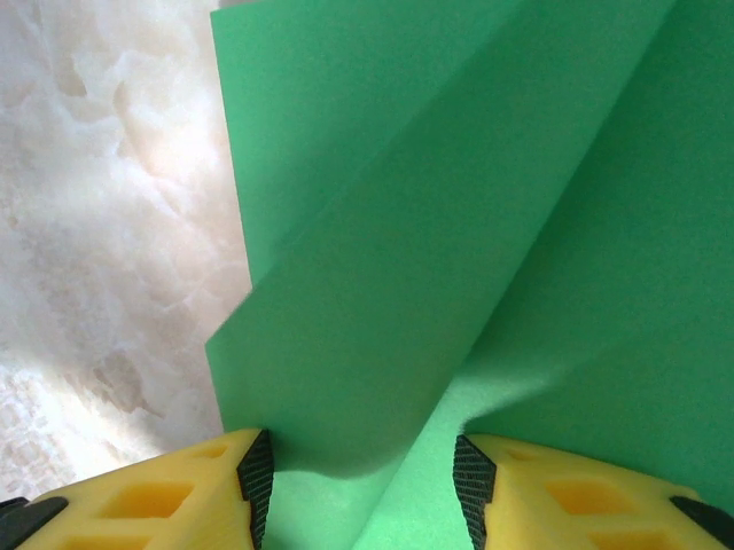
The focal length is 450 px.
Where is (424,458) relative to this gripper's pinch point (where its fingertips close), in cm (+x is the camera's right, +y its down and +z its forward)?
(1.2, 0.2, 0.1)

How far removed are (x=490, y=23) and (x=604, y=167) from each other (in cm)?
2.5

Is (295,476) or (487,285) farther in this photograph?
(295,476)

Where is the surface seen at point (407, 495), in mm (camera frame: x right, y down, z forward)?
(9, 49, 101)

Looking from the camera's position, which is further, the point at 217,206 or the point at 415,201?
the point at 217,206

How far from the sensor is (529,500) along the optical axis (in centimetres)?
6.3

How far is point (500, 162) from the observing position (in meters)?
0.065

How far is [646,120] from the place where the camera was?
0.056 m

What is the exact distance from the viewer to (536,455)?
0.076 m

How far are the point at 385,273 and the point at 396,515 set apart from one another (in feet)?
0.205

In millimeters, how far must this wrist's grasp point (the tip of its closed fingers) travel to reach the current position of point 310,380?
19

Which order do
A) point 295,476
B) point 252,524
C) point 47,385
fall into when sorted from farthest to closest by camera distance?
1. point 47,385
2. point 295,476
3. point 252,524

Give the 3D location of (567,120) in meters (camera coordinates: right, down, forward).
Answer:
(0.027, -0.021, 0.060)

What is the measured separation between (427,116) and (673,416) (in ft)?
0.190

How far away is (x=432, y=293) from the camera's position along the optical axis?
3.02 inches

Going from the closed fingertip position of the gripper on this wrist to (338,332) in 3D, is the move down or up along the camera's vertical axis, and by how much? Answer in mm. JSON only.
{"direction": "up", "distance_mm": 25}

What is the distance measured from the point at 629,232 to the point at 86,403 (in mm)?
229

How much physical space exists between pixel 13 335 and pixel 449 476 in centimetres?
24.1

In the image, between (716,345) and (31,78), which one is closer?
(716,345)

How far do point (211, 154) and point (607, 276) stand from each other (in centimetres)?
8.2

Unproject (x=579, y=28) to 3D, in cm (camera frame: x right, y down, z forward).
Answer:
(2.6, -3.1, 5.5)

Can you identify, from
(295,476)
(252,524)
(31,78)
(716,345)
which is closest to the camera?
(716,345)

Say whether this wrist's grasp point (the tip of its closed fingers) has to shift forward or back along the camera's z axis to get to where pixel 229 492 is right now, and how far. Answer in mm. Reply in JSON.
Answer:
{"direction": "back", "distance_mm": 23}

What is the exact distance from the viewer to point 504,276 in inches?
2.83

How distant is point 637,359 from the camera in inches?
2.63

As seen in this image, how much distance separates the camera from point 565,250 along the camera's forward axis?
0.219ft

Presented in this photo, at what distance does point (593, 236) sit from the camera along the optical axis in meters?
0.064
